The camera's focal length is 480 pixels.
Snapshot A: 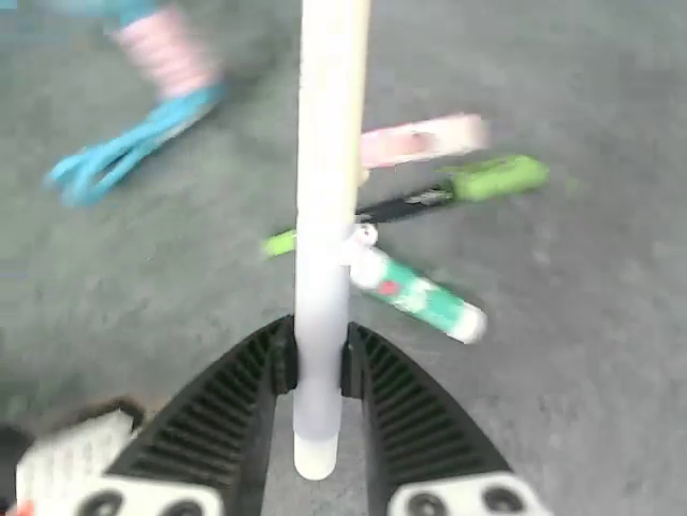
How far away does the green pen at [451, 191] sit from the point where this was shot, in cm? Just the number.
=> 23.9
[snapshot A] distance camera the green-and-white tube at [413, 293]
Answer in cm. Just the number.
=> 23.9
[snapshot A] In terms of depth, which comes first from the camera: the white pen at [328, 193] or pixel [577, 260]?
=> white pen at [328, 193]
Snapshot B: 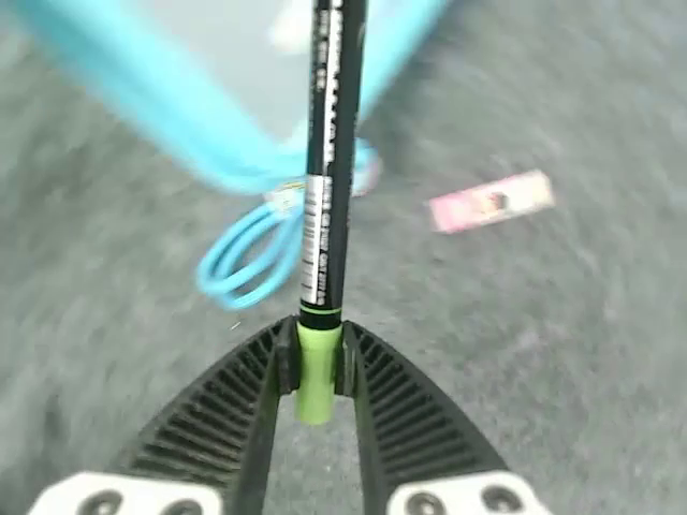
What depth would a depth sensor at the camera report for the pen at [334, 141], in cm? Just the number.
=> 10.4
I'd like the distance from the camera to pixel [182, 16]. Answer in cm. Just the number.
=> 22.5
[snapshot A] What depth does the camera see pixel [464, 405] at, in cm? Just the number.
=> 28.1
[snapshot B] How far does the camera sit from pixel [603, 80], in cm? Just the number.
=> 25.8
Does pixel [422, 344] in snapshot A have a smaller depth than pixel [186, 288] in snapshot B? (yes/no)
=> No
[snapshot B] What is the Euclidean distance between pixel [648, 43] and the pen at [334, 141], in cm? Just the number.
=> 24.4
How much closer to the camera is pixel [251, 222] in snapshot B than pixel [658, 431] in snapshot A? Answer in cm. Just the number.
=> 7.0
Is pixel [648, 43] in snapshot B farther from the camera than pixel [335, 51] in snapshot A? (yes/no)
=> Yes
